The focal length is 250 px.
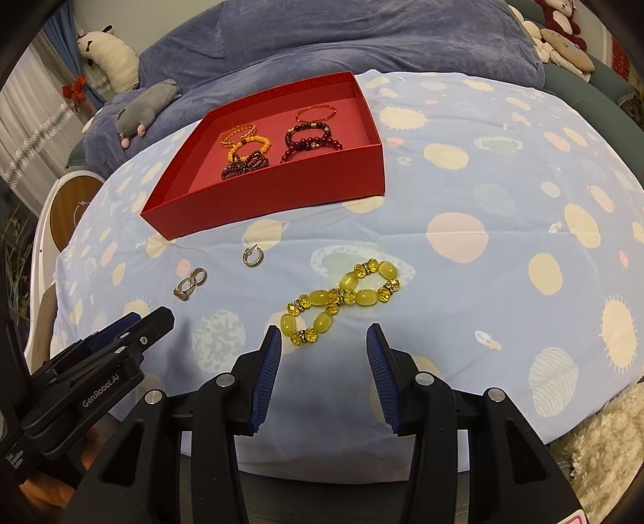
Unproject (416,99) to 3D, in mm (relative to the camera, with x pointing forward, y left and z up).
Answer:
(282, -135, 249)

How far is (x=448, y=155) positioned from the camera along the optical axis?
209 mm

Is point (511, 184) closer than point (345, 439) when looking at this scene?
No

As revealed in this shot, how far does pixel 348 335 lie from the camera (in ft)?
0.49

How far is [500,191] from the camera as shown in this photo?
0.17 meters

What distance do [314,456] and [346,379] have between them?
53 mm

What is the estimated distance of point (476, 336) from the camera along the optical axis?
0.421 ft

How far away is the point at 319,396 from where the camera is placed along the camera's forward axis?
0.14 metres

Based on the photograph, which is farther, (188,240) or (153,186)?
(153,186)

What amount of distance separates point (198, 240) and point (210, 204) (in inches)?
1.79

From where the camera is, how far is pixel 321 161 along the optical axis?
0.553ft

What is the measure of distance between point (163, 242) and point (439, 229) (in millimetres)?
280

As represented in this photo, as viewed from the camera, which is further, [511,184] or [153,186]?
[153,186]

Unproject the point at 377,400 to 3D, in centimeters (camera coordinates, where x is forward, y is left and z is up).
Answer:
(12.7, -3.1, -7.4)

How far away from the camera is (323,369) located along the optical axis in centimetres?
14.4

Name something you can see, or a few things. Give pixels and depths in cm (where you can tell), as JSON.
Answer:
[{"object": "yellow bead bracelet", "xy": [342, 300]}, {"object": "single hoop earring", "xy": [254, 256]}, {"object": "red box", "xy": [282, 202], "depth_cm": 20.4}]

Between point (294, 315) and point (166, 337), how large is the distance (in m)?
0.12

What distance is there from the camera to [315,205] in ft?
0.69
